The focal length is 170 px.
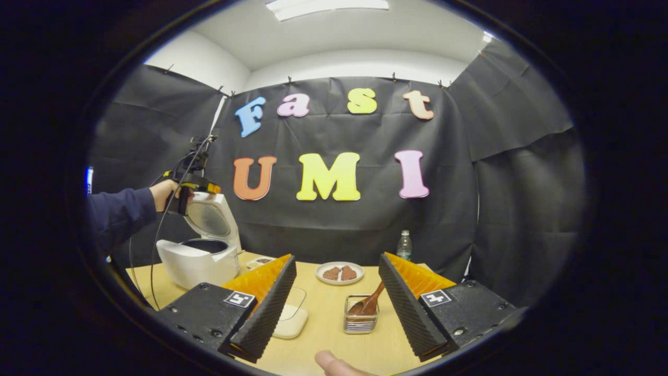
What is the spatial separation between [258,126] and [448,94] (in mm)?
1480

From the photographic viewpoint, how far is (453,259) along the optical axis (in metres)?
0.786

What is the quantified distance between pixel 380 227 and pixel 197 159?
0.883 metres

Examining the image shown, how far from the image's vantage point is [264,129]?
1.013m

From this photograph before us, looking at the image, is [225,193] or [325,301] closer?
[325,301]

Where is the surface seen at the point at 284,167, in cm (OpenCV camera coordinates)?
(-30.9, -16.0, 97.7)

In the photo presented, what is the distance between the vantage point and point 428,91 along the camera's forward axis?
922 mm

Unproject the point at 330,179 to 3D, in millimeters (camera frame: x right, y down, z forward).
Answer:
(-28, -73, 947)

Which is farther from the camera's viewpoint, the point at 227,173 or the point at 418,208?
the point at 227,173

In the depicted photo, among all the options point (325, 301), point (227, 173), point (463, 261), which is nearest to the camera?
point (325, 301)

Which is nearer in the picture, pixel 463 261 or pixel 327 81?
pixel 463 261

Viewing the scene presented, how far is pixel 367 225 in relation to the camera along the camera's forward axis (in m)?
0.876

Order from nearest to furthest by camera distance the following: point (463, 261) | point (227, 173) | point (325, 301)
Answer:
point (325, 301) → point (463, 261) → point (227, 173)

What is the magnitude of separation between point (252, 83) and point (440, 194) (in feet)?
6.380

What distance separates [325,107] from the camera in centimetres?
99.4

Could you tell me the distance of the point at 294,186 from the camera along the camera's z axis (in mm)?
959

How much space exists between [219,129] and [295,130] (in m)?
0.681

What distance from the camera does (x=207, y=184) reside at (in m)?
0.383

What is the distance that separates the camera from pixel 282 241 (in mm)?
914

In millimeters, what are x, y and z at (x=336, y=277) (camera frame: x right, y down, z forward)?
(3, 394, 602)

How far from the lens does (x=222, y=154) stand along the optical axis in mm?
999

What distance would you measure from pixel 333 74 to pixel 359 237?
1342 millimetres

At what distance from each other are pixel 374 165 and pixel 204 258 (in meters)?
0.921
